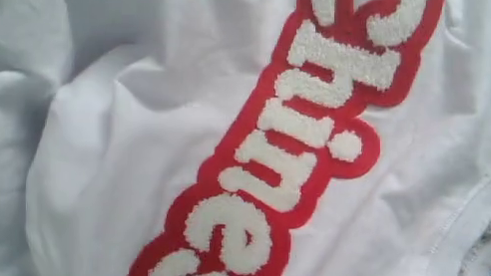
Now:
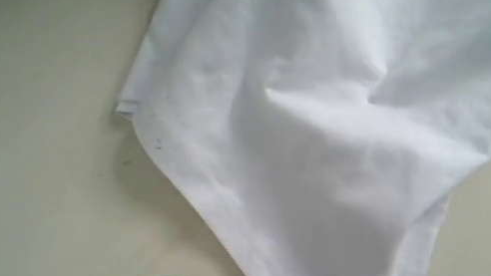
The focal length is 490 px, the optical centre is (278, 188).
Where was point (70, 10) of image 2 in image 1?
out of view
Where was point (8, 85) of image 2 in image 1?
out of view
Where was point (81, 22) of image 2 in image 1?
out of view
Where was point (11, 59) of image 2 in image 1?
out of view
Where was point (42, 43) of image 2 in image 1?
out of view
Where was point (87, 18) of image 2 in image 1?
out of view
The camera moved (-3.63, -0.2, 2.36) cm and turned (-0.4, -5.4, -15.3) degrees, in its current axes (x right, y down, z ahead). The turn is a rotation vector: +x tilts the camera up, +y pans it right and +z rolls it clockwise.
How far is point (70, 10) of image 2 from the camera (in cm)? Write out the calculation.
Match in image 1: out of view, so can't triangulate
Depth by eye ≈ 31.5 cm
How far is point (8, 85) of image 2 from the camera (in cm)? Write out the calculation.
Match in image 1: out of view, so can't triangulate
Depth by eye ≈ 31.3 cm
